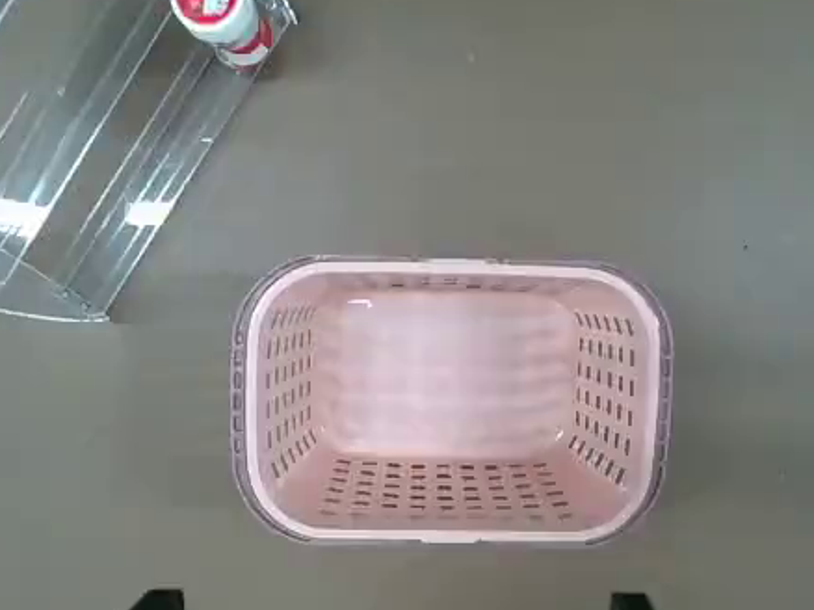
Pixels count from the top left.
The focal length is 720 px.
The real-world width of the basket is close to 0.198 m.
Measured along its longest side, the basket is about 0.301 m.
The direct distance between the small red-and-white bottle at x=223, y=8 and the basket at x=446, y=400 works out to 0.364 m.
